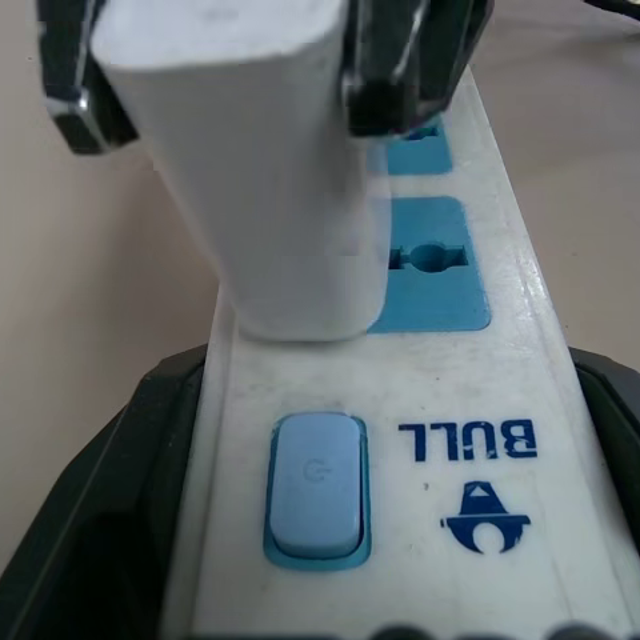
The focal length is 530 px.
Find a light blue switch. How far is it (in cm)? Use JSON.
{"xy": [318, 483], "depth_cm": 6.8}
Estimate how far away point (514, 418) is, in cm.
7.4
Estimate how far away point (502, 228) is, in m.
0.097
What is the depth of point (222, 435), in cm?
7.4
